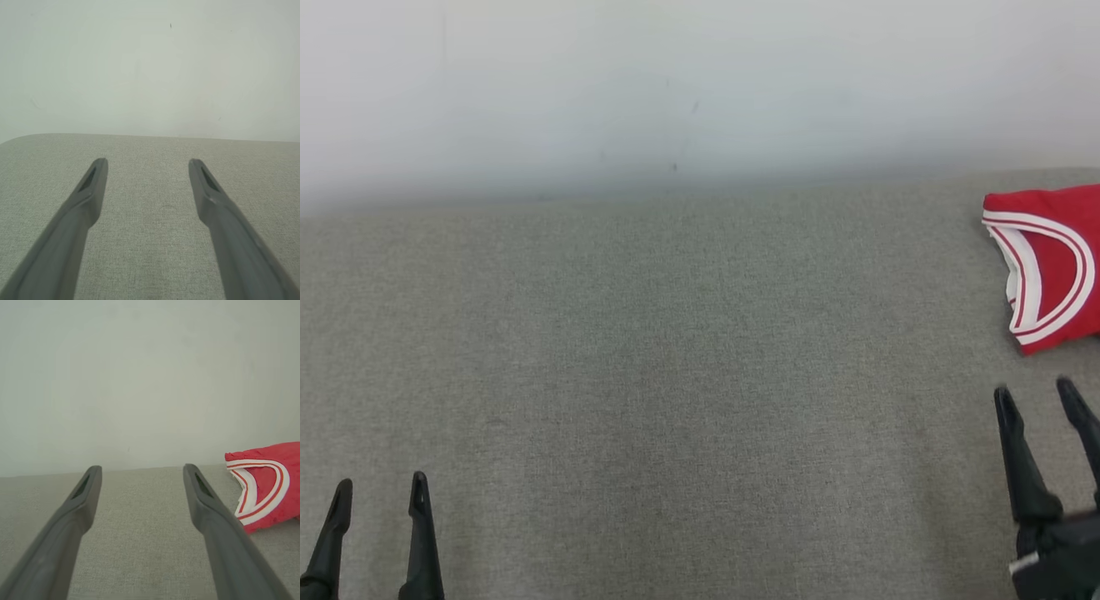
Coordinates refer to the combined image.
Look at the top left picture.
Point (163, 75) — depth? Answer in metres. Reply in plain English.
Depth: 0.602 m.
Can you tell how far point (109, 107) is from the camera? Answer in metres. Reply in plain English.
It's about 0.635 m away.
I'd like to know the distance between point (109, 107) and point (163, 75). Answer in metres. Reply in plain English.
Around 0.188 m, point to point.
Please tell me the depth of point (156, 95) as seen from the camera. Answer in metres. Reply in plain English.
Estimated at 0.626 m.
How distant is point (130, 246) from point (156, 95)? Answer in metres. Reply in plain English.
roughly 0.493 m
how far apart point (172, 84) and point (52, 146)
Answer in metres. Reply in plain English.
Roughly 0.386 m in a straight line.
